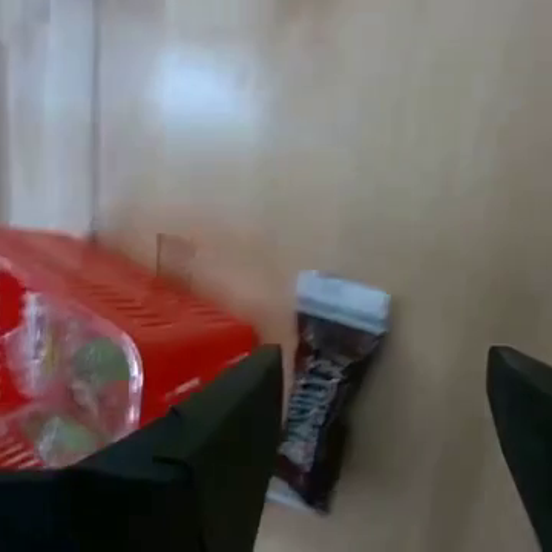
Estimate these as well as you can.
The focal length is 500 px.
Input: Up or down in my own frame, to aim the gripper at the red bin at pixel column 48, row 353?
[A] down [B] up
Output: A
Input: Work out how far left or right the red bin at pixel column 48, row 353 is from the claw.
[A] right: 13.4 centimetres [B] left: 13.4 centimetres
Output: B
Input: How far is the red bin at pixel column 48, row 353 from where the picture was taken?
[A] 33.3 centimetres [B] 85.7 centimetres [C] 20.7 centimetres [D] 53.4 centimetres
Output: C
